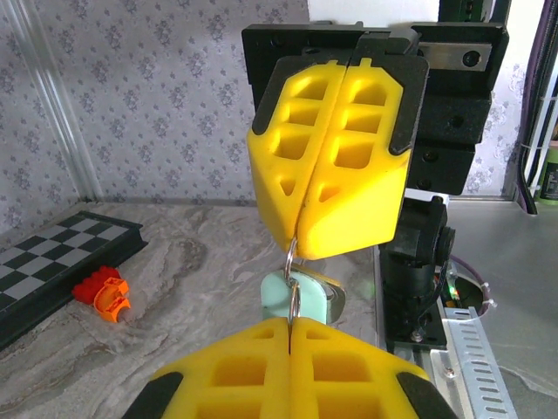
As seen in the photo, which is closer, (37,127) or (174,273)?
(174,273)

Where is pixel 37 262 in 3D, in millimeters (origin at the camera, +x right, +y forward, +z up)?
(-400, 551, -85)

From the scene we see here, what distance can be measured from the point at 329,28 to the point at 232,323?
40.8 centimetres

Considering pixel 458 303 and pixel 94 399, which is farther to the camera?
pixel 458 303

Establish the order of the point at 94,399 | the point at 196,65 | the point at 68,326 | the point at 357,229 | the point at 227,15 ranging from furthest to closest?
the point at 196,65 → the point at 227,15 → the point at 68,326 → the point at 94,399 → the point at 357,229

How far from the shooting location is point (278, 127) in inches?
4.23

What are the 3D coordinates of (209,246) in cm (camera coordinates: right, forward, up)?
(-13.5, 62.9, -6.7)

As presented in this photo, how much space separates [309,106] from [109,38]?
793 mm

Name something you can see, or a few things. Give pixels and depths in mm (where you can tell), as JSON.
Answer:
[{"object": "black-and-white chessboard", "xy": [52, 262], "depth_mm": 548}, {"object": "keys", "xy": [281, 297]}, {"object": "orange block", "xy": [105, 294], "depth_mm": 508}, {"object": "thin silvery keyring", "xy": [294, 284]}]

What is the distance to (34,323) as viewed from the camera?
48.0 centimetres

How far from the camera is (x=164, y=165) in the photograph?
33.26 inches

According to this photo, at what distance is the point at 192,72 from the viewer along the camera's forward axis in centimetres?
72.4

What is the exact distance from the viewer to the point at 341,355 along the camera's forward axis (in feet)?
0.231

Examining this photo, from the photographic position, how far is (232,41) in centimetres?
67.9

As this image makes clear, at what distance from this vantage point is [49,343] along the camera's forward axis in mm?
452

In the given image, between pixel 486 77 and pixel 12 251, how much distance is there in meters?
0.721

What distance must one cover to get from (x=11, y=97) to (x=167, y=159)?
1.101ft

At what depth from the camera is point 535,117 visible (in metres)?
0.606
